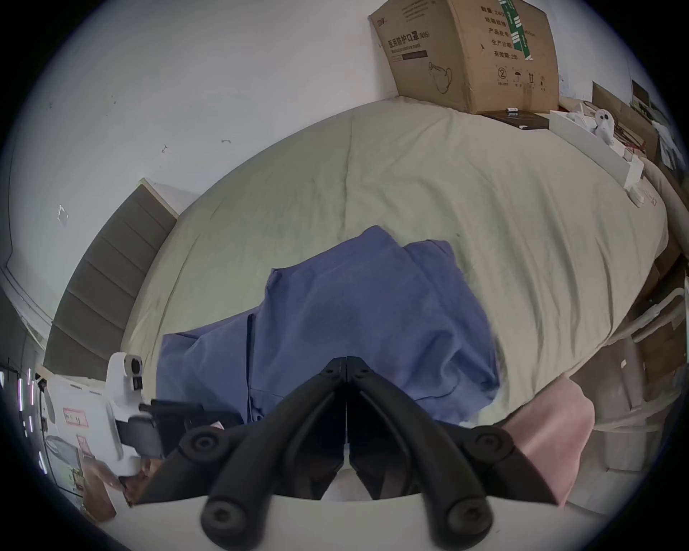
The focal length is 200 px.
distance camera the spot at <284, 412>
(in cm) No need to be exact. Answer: 6cm
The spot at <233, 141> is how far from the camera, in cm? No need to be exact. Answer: 82cm
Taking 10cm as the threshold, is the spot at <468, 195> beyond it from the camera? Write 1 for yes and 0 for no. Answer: 1
